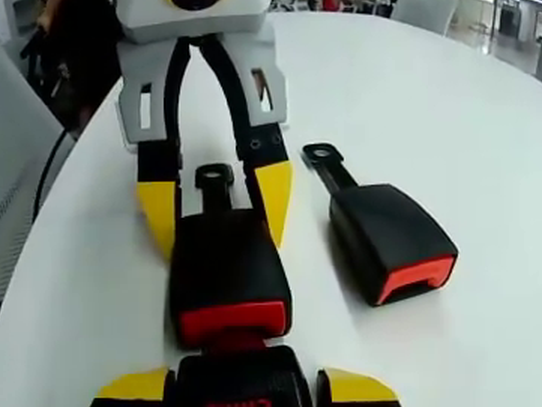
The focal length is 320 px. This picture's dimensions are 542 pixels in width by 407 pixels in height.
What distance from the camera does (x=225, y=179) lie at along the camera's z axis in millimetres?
234

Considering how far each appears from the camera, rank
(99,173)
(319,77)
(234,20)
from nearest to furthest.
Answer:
1. (234,20)
2. (99,173)
3. (319,77)

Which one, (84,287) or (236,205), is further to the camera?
(236,205)

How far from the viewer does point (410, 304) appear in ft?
0.509

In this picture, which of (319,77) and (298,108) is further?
(319,77)

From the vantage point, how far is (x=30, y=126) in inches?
10.26

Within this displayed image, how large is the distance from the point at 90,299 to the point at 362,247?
0.499 feet

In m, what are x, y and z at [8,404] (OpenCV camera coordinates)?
(-0.133, 0.101, 0.095)

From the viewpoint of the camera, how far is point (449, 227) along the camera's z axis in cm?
20.3

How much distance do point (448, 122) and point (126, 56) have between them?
0.372 metres

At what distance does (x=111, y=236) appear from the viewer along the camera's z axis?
0.196m

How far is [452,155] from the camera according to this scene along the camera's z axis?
28.8 centimetres

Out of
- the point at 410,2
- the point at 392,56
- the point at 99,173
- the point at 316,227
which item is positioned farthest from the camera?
the point at 410,2

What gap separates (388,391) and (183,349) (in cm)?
9.5

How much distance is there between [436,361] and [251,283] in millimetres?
101

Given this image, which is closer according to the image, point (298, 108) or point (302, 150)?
point (302, 150)

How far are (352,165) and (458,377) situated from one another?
185mm

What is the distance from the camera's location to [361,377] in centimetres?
9.4

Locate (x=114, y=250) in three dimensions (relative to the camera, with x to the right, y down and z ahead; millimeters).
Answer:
(-101, 29, 187)

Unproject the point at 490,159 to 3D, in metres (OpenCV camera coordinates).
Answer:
(0.245, -0.054, 0.290)

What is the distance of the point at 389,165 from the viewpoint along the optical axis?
0.868ft

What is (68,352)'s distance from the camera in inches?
4.98

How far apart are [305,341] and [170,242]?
0.289 feet
